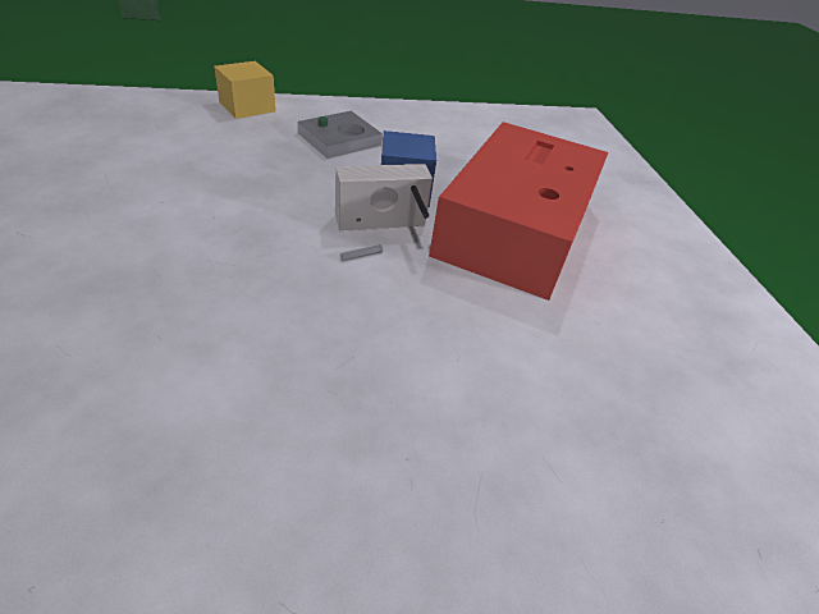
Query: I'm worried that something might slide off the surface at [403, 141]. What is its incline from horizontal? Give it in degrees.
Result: 0 degrees.
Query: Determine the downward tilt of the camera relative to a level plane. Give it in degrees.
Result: 43 degrees.
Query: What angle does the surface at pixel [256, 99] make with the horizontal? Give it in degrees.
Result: 90 degrees.
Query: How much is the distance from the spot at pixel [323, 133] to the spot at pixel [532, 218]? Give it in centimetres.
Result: 25.8 centimetres.
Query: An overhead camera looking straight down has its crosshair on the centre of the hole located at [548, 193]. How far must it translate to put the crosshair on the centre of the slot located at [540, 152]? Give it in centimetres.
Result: 6.9 centimetres.
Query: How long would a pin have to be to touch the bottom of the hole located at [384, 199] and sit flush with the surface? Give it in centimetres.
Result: 0.4 centimetres.
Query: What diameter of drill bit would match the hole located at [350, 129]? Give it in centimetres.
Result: 2.9 centimetres.
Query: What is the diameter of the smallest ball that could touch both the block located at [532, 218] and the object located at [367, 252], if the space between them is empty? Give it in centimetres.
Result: 3.7 centimetres.
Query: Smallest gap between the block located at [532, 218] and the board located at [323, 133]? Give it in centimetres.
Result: 11.8 centimetres.
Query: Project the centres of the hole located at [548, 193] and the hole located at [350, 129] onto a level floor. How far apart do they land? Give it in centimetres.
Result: 23.4 centimetres.
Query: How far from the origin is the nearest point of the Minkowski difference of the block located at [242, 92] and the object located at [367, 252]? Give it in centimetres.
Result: 25.8 centimetres.
